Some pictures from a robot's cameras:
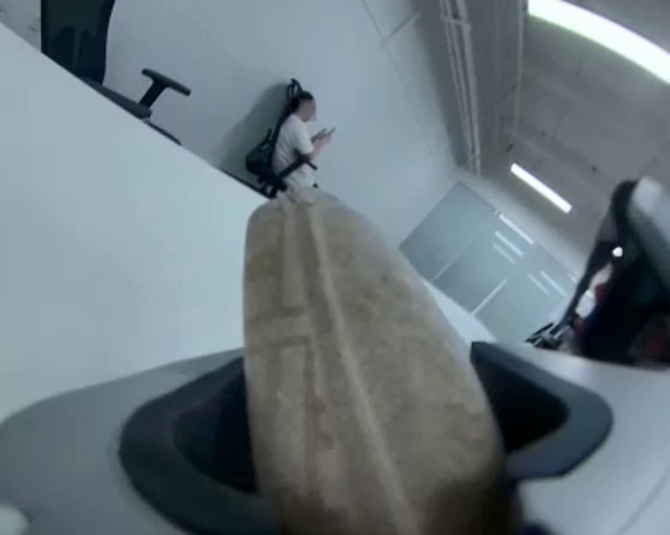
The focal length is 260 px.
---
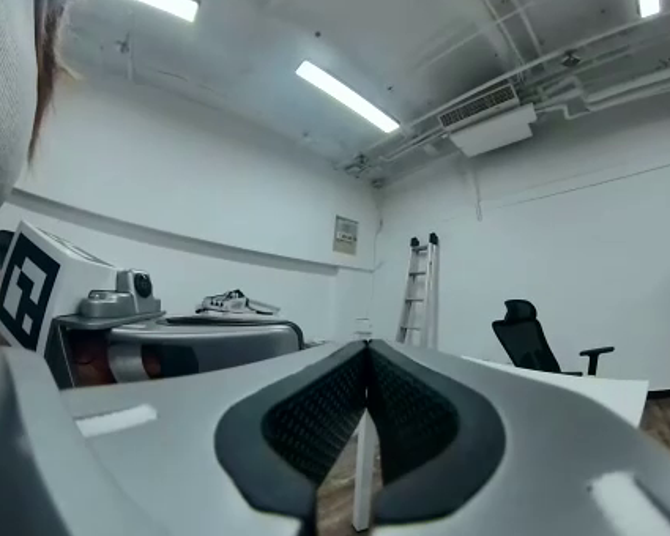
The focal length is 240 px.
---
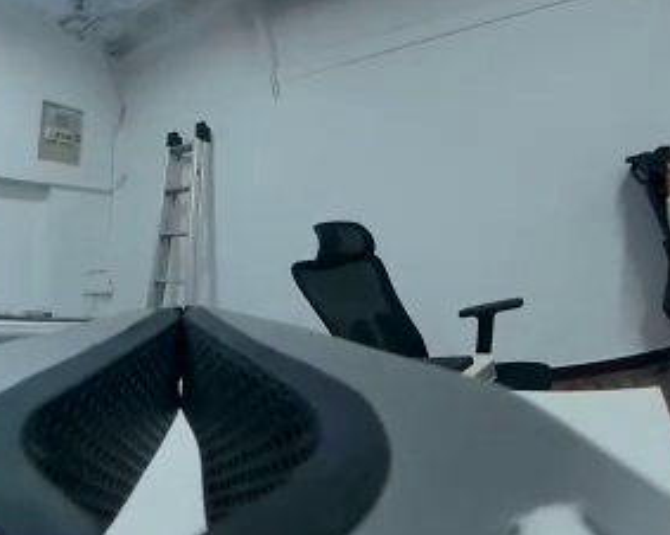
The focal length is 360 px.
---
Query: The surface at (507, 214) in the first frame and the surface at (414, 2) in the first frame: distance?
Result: 12.9 ft.
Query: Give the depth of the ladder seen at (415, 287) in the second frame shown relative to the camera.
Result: 9.7 ft.
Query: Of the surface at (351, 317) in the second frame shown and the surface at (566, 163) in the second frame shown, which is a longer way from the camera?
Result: The surface at (351, 317) in the second frame shown.
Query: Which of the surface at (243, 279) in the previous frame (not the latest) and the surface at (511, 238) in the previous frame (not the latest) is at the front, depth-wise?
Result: The surface at (511, 238) in the previous frame (not the latest).
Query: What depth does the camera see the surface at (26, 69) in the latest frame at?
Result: 5.7 ft.
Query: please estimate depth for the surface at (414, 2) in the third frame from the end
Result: 5.1 ft.
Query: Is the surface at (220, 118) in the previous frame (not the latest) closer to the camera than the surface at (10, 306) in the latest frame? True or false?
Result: False.
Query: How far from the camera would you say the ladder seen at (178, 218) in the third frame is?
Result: 8.2 ft.
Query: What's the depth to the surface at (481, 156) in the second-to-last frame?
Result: 7.8 ft.
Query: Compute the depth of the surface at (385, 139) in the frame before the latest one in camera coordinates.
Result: 8.0 ft.
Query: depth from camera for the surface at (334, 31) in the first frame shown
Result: 5.1 ft.
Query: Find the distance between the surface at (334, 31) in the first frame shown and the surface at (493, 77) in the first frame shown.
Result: 8.1 ft.
